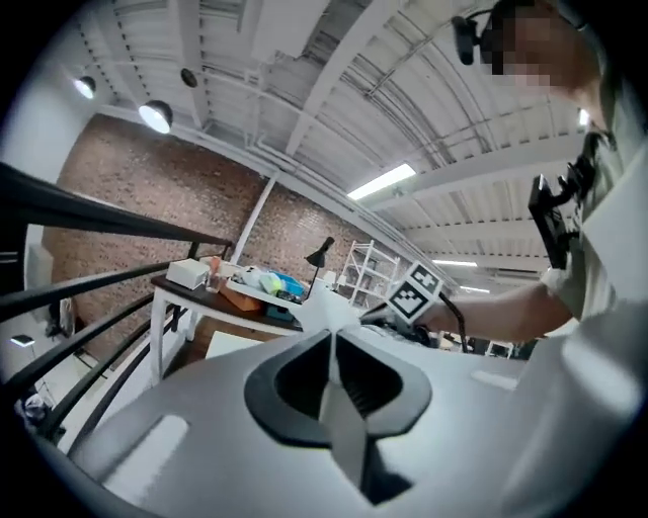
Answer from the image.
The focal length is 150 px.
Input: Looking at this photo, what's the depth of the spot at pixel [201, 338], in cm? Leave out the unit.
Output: 113.4
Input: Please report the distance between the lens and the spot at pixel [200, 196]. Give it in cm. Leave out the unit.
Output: 215.3
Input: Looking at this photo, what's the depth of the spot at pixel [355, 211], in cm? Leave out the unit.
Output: 347.6
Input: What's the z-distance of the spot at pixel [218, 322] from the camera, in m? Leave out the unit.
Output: 1.534
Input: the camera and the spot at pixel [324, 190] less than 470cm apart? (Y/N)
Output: Y
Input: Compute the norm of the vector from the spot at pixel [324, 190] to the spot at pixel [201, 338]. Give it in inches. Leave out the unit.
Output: 115.9
